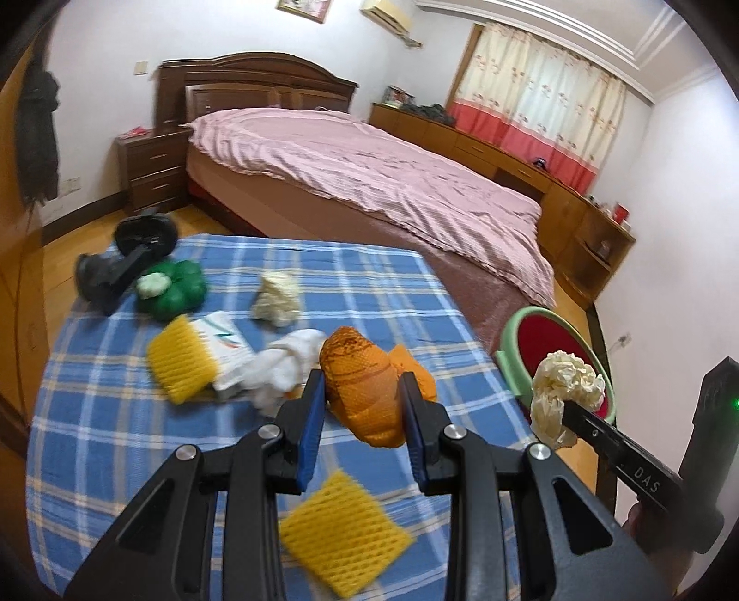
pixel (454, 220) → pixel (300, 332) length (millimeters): 775
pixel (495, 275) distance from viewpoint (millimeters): 782
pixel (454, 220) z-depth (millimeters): 873
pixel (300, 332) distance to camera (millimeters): 252
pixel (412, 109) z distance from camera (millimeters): 2732
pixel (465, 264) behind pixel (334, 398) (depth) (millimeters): 706
